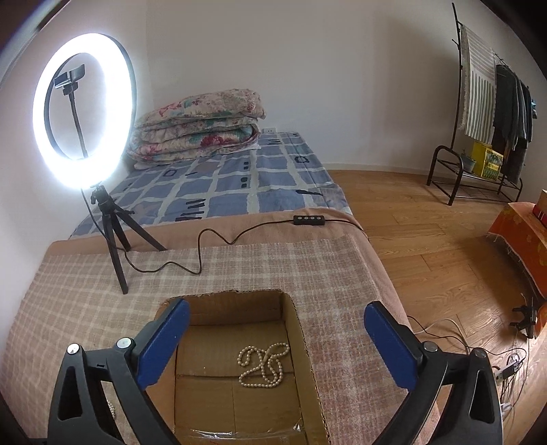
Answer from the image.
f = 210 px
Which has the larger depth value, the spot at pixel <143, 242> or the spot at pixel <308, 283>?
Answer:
the spot at pixel <143, 242>
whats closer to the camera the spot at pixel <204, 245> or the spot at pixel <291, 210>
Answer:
the spot at pixel <204, 245>
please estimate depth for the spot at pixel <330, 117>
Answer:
129.1cm
